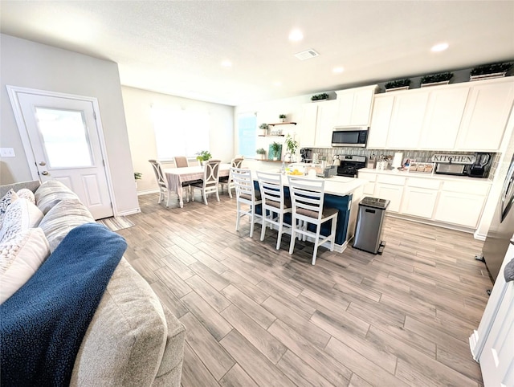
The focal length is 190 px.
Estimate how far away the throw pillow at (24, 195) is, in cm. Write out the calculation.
Endpoints: (15, 192), (35, 199)
Physical span ≈ 19.4 cm
Apparent span = √((35 − 15)² + (199 − 192)²) = 21 px
Distance from the camera = focal length × physical span / apparent span = 190 × 19.4 / 21 = 175.5 cm
